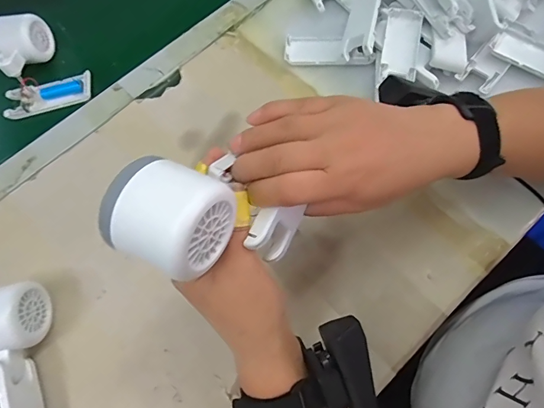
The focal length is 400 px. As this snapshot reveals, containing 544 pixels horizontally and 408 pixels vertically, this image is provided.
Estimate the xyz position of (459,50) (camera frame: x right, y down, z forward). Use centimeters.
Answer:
(20.6, -16.9, 41.0)

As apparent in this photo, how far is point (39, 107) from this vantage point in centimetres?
50.2

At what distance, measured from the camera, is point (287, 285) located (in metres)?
0.385

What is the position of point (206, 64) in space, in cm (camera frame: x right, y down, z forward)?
(-8.0, -17.3, 48.8)

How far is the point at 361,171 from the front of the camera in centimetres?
24.8

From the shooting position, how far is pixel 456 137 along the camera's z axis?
0.263 metres

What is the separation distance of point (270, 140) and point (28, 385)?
0.314 m

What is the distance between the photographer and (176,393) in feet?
1.222

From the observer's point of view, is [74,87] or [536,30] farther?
[74,87]

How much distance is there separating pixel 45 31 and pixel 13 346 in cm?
37.7

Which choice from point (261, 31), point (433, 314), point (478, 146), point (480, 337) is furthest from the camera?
point (261, 31)

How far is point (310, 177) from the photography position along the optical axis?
0.246m

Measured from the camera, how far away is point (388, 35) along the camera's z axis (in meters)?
0.421

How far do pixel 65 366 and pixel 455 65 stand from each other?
49.0cm

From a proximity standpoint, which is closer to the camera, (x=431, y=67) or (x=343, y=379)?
(x=343, y=379)

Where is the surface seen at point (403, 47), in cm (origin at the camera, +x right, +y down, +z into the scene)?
(14.5, -17.2, 41.5)

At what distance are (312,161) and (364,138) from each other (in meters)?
0.036

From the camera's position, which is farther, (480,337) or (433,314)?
(480,337)

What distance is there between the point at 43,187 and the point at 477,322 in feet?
1.607

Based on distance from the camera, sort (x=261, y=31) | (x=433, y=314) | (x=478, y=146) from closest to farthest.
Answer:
(x=478, y=146)
(x=433, y=314)
(x=261, y=31)

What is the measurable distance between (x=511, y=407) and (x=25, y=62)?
0.601 meters

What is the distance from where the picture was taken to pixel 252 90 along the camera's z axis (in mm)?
465

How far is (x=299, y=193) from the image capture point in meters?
0.246
